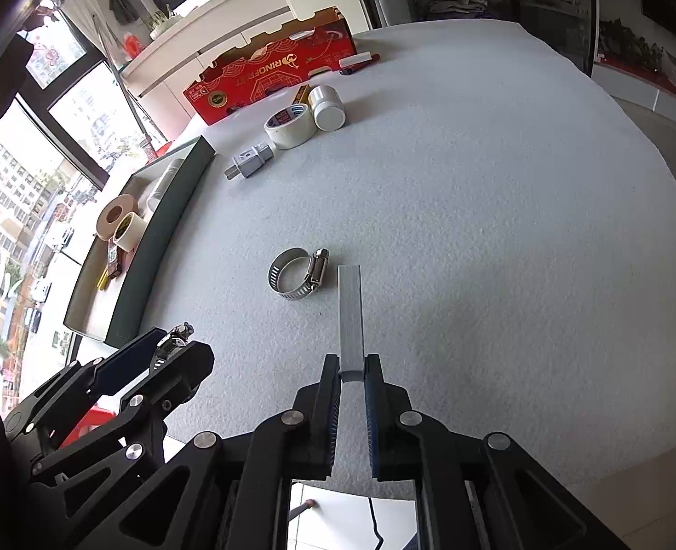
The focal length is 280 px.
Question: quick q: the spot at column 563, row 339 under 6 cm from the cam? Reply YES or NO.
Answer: NO

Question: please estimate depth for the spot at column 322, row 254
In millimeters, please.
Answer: Estimated at 187 mm.

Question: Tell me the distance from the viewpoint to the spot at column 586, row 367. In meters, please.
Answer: 0.106 m.

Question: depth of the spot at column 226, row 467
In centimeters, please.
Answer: Approximately 6.1 cm.

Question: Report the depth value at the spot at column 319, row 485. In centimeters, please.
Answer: 12.5 cm.

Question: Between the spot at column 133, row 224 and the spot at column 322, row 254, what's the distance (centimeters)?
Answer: Around 27.4 cm.

